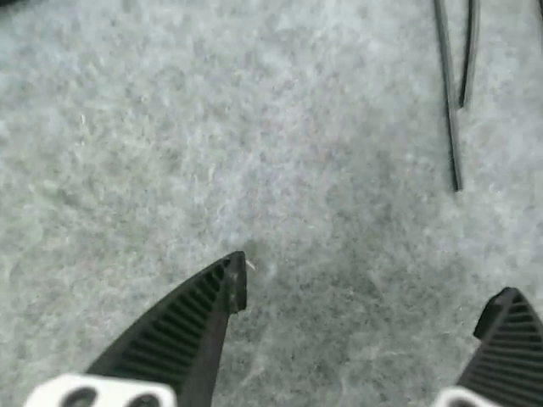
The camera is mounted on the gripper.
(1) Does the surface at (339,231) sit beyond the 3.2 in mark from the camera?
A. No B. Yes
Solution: B
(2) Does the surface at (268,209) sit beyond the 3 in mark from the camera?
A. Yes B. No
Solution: A
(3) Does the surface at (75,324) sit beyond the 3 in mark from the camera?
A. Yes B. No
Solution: A
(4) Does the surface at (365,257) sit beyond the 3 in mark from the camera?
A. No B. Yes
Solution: B
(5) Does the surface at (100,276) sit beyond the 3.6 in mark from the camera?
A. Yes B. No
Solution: A
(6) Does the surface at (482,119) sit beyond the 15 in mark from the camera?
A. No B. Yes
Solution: A
